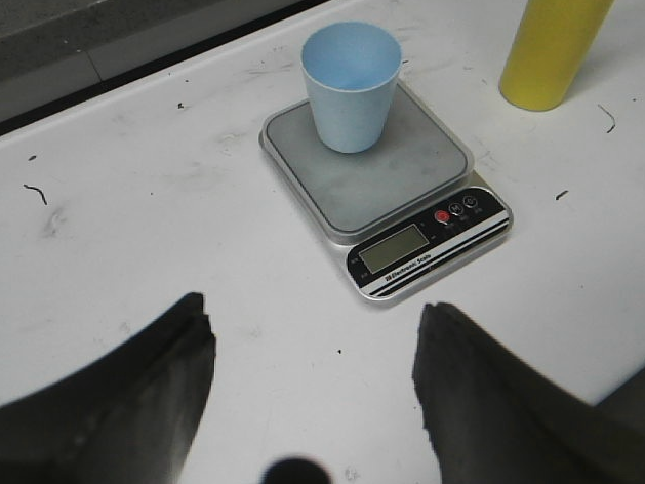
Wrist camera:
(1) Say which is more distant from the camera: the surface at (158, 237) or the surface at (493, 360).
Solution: Measured from the camera, the farther of the surface at (158, 237) and the surface at (493, 360) is the surface at (158, 237).
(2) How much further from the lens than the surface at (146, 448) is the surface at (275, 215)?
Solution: Depth-wise, the surface at (275, 215) exceeds the surface at (146, 448) by 35.5 centimetres.
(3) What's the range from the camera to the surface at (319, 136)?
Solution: In this image, the depth of the surface at (319, 136) is roughly 42.7 centimetres.
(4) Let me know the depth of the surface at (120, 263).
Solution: From where the picture was taken, the surface at (120, 263) is about 42.2 centimetres away.
